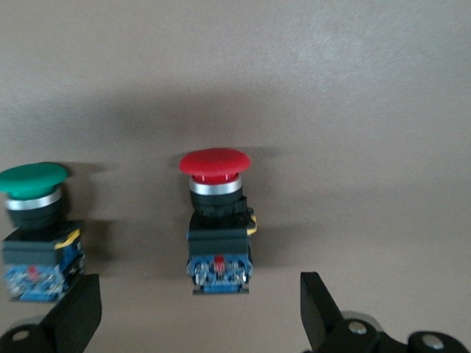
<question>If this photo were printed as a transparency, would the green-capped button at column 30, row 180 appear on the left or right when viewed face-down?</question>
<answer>Right.</answer>
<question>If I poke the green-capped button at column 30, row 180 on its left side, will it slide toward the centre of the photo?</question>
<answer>Yes.</answer>
